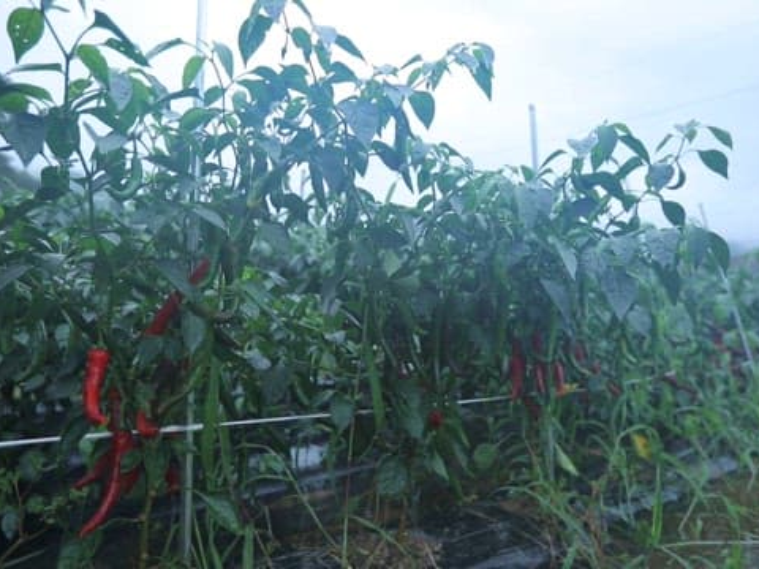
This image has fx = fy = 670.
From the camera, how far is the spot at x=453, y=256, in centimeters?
108.1 centimetres
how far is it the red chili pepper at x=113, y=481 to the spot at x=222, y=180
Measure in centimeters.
40.0 centimetres
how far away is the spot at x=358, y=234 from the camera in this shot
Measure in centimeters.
95.3 centimetres
